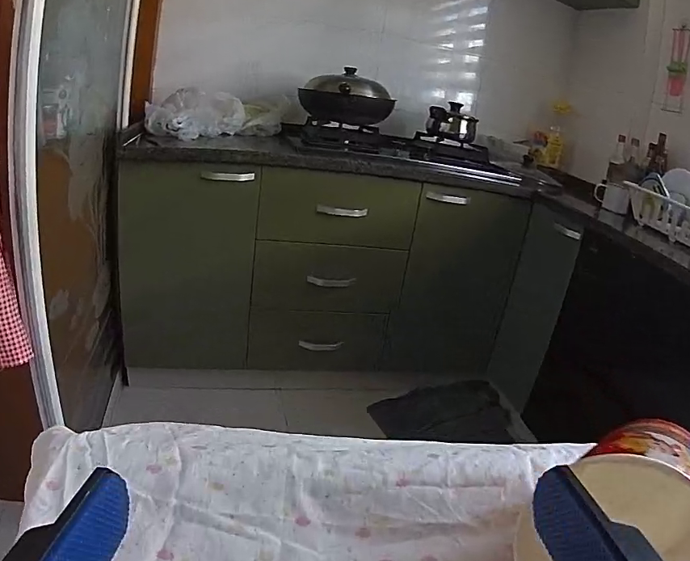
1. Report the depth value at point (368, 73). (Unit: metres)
1.81
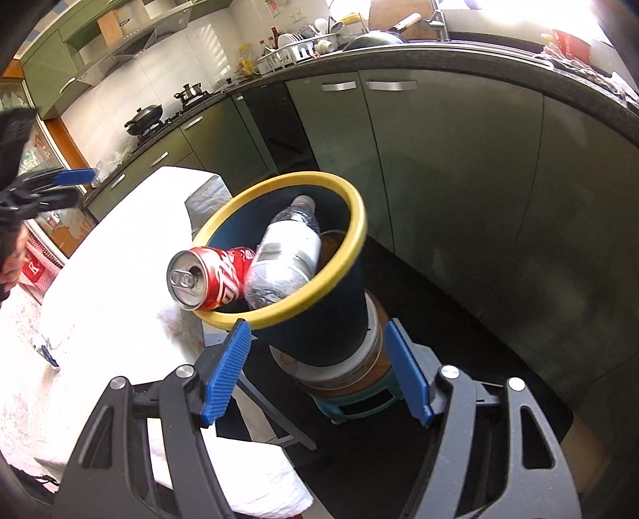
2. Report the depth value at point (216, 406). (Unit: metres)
0.07
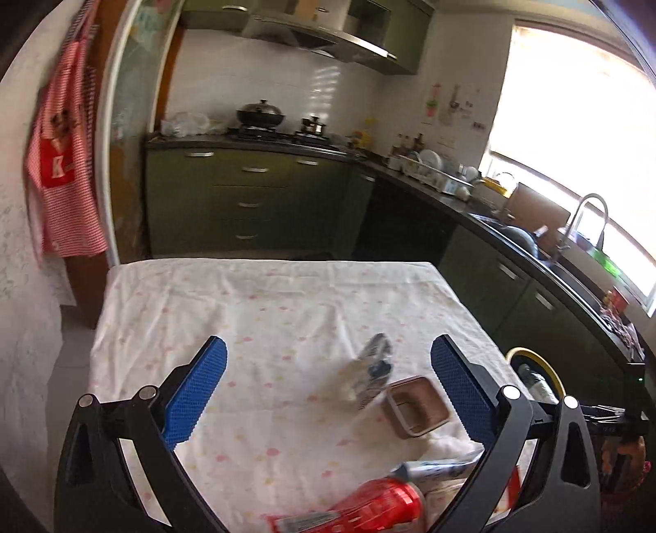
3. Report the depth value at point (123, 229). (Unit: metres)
0.81
